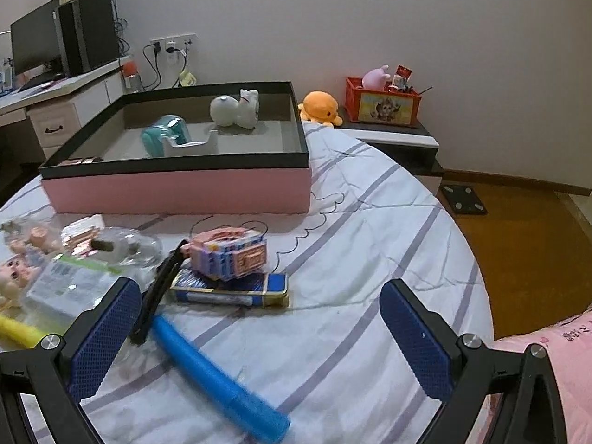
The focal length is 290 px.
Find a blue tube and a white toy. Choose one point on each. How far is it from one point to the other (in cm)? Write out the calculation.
Blue tube: pixel (244, 408), depth ≈ 10.9 cm
White toy: pixel (226, 111), depth ≈ 37.5 cm
Gap in the image plane ≈ 22.2 cm
Depth gap = 37.5 − 10.9 = 26.6 cm
Straight-line distance = √(gap in the image plane² + depth gap²) = √(22.2² + 26.6²) = 34.6 cm
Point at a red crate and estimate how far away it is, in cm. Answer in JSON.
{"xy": [365, 105], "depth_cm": 111.8}
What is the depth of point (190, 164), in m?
0.229
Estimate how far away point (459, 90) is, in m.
1.174
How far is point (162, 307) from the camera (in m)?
0.179
